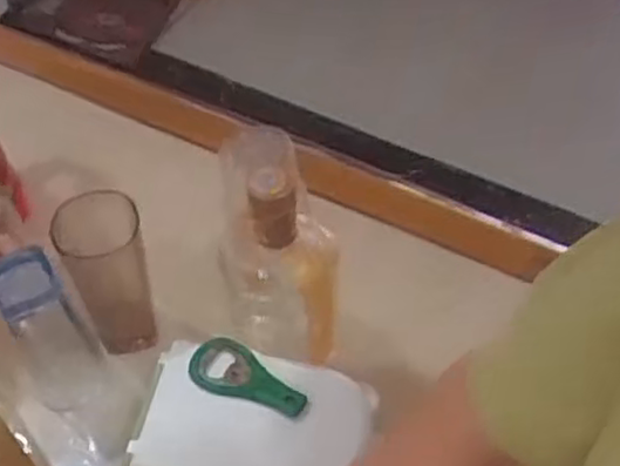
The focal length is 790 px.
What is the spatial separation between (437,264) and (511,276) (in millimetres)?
64

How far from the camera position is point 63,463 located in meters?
0.588

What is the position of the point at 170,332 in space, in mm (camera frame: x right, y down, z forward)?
(-122, 87, 678)

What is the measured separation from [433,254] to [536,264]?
8.9cm

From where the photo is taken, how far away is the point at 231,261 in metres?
0.569

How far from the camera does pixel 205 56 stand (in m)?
2.870

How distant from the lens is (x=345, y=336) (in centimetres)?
66.1

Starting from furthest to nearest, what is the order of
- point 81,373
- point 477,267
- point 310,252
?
1. point 477,267
2. point 81,373
3. point 310,252

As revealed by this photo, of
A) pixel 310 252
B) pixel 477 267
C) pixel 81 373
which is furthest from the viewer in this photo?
pixel 477 267

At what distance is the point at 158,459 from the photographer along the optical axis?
547 millimetres

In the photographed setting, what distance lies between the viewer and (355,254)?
715mm

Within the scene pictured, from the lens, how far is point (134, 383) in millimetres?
647

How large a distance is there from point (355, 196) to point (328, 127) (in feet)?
3.886

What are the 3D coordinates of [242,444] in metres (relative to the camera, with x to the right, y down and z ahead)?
(-0.049, 0.153, 0.557)

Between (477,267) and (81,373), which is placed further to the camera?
(477,267)

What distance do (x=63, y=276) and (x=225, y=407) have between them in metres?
0.154

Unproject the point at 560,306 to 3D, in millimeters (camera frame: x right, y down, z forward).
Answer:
(101, 31, 329)

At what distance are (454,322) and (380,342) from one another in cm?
6.7

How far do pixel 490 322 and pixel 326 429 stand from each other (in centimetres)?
19.2

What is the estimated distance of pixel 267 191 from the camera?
517 mm

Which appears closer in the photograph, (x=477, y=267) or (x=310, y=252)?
(x=310, y=252)

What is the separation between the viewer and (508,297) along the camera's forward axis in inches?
27.33
